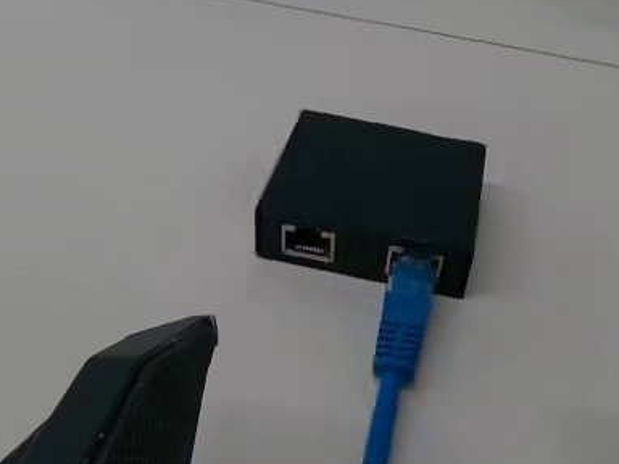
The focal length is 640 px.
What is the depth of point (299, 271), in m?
0.170
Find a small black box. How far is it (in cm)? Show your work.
Pixel: (360, 192)
Endpoints: (270, 179), (477, 222)
Apparent size = √((477 − 270)² + (222 − 179)²) = 211 px
Actual size ≈ 5.4 cm
Distance from the camera = focal length × actual size / apparent size = 640 × 5.4 / 211 = 16.4 cm
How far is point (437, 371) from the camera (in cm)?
15.1
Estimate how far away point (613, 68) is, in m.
0.256
